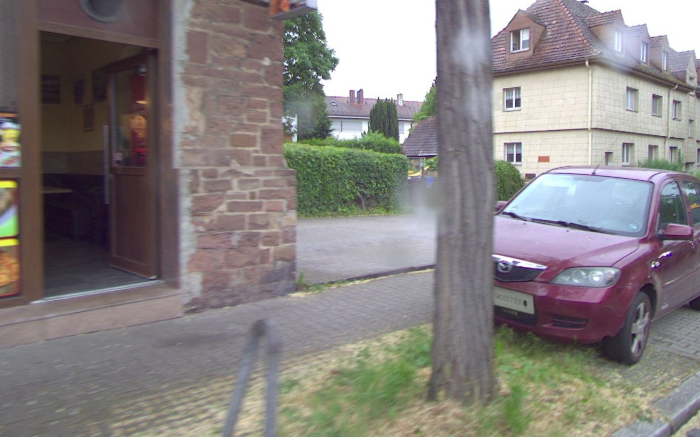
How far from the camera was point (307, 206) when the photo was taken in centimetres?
1545

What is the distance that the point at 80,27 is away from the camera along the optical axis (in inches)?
168

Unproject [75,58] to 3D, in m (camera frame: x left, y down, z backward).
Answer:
(4.86, -2.72, -9.05)

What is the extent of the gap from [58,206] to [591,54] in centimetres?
2142

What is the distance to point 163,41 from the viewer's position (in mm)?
4731

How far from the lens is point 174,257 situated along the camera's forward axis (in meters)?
4.82

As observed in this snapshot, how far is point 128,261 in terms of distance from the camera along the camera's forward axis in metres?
5.45

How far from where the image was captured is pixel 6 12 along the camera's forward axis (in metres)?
3.97

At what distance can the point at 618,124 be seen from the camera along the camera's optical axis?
2396 cm

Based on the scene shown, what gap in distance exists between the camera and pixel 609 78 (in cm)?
2290

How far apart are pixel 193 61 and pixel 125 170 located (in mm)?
1447

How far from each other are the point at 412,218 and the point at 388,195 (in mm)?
2543

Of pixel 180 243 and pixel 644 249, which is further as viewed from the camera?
pixel 180 243

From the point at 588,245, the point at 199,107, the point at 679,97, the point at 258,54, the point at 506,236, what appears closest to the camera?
the point at 588,245

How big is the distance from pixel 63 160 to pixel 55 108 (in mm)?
918

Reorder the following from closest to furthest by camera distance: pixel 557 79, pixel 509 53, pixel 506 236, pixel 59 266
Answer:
pixel 509 53 → pixel 506 236 → pixel 59 266 → pixel 557 79

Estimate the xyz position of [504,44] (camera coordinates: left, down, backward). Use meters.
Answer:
(-0.82, -0.89, -2.69)

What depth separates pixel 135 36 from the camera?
4.59m

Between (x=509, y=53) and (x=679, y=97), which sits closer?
(x=509, y=53)

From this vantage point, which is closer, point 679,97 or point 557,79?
point 557,79

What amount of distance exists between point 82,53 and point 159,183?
5.34 m

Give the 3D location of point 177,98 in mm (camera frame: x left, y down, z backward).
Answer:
(1571, -1052, -4668)

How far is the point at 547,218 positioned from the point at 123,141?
433 cm
